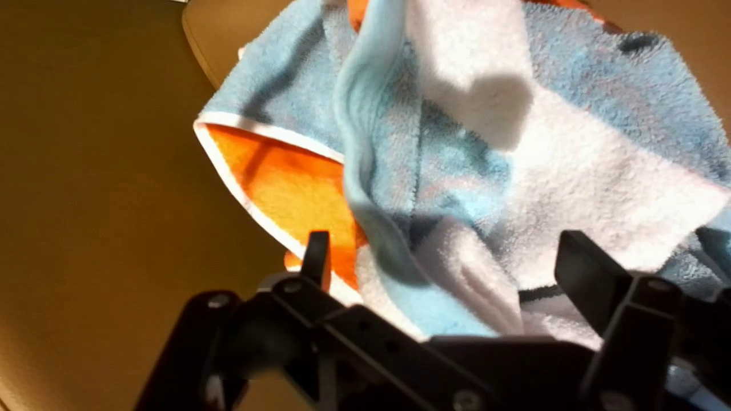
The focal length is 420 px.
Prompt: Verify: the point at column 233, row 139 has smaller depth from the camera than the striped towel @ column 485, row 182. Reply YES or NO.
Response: NO.

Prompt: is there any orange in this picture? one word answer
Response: yes

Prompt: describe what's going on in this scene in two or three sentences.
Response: a crumpled towel in light blue, white and orange lies on a smooth brown surface. the black jaws of a gripper reach in from the bottom of the view, with the towel bunched up between and beyond them. bright light falls on the towel, while the left side of the view is darker.

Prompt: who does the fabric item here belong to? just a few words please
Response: can't tell from the photo

